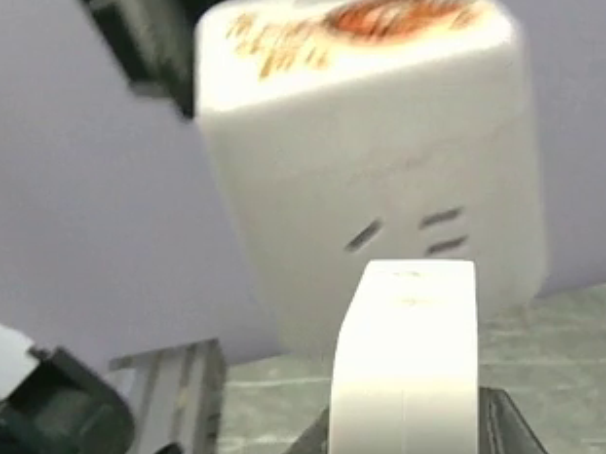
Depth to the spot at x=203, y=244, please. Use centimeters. From the viewpoint of this photo, the spot at x=203, y=244 is 74.6 cm away.
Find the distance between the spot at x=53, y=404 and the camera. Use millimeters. In this image, the depth of the spot at x=53, y=404 is roughly 450 mm.
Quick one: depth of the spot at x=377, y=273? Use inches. The estimated depth of the spot at x=377, y=273 from the camera is 4.9 in.
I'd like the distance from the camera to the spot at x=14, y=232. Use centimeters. The spot at x=14, y=232 is at a depth of 73.8 cm.
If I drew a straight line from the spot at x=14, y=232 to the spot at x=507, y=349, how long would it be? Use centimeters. The spot at x=14, y=232 and the spot at x=507, y=349 are 40.9 cm apart.
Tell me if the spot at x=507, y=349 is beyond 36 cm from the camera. yes
